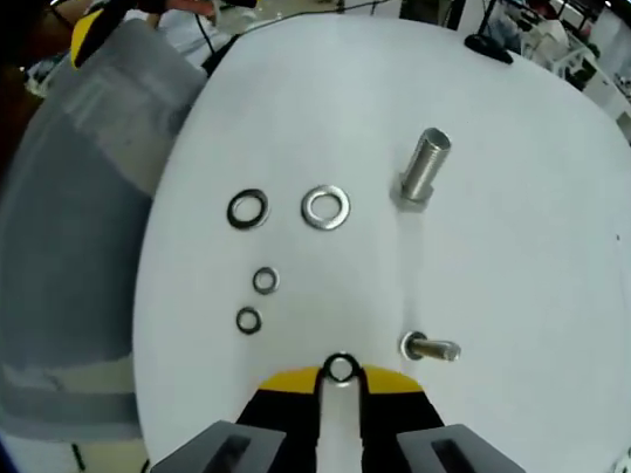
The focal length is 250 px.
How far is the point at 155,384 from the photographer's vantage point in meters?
0.14

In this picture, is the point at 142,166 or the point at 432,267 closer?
the point at 432,267

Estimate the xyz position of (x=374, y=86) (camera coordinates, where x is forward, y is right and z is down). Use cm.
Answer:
(23.4, 6.1, -16.9)

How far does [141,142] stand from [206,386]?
0.831 feet

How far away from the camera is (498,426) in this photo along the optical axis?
108 millimetres

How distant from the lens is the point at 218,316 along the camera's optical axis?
159 mm

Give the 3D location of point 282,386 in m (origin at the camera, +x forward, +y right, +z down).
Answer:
(0.084, -0.014, 0.059)

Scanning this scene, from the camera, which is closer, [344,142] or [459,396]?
[459,396]

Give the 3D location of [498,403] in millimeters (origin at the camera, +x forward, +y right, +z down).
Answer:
(116, 136, 123)

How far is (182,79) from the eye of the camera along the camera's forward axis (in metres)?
0.25

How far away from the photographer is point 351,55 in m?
0.27

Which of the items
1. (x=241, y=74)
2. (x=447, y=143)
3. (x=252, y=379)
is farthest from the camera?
(x=241, y=74)

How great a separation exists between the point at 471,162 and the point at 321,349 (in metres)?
0.20

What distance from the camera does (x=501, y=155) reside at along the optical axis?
0.632 feet

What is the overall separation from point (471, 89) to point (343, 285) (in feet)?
0.98

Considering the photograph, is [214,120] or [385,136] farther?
[214,120]

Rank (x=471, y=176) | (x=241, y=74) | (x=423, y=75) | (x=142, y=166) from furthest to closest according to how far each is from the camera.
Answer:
(x=241, y=74), (x=423, y=75), (x=142, y=166), (x=471, y=176)

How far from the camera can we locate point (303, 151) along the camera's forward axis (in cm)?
20.2

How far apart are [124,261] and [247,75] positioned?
10.15 inches

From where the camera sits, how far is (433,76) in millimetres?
242

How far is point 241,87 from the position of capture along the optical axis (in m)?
0.25

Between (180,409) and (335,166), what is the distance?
0.750 feet

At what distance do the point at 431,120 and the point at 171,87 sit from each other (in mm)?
312
